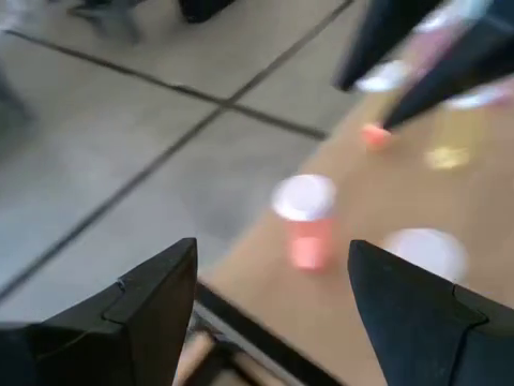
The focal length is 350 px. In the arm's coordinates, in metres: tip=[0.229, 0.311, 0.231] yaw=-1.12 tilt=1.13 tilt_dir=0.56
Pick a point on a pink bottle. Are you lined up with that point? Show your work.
Pink bottle: pixel (300, 192)
Going straight down, the gripper lands at: (313, 362)
Error right in the image: about 0.008 m (as if seen from straight overhead; perspective puts the point's pixel left of the landing spot)
Error up in the image: about 0.071 m
Image right, in the arm's axes = (cos(yaw), sin(yaw)) = (cos(-1.12), sin(-1.12)) = (0.436, -0.900)
Image up, in the arm's axes = (-sin(yaw), cos(yaw)) = (0.900, 0.436)
Move = error right * image right + error up * image up = 0.008 * (0.436, -0.900) + 0.071 * (0.900, 0.436) = (0.067, 0.024) m
New position = tip + move = (0.229, 0.311) + (0.067, 0.024) = (0.296, 0.335) m
Length of the move = sqrt(0.067^2 + 0.024^2) = 0.071 m
Lined up (within 0.02 m)? 0.071 >= 0.02, so no
